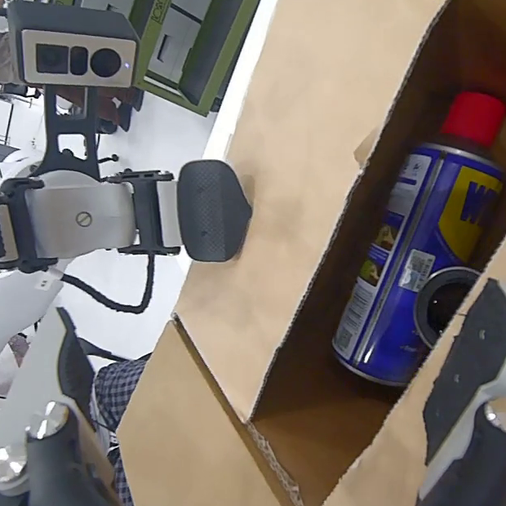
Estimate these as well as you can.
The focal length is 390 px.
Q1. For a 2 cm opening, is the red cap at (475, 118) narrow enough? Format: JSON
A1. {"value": false}

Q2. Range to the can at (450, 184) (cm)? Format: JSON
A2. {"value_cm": 22.3}

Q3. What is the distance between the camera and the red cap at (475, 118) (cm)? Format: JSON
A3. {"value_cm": 22.7}

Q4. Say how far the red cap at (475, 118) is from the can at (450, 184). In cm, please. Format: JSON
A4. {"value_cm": 4.6}

